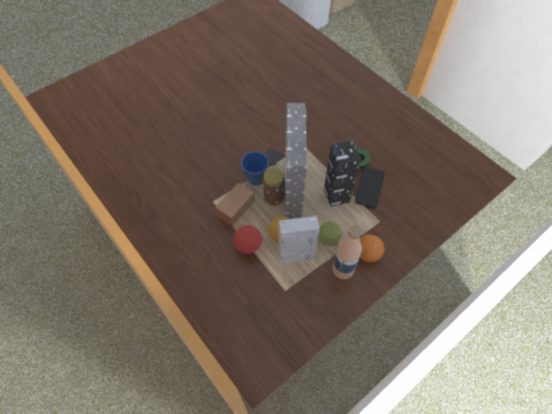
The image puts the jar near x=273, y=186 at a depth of 1.28 m.
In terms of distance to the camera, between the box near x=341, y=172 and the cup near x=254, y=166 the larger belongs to the cup.
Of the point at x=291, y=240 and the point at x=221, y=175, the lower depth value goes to the point at x=291, y=240.
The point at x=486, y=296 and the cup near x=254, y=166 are 0.92 m apart.
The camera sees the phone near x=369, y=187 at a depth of 1.39 m.
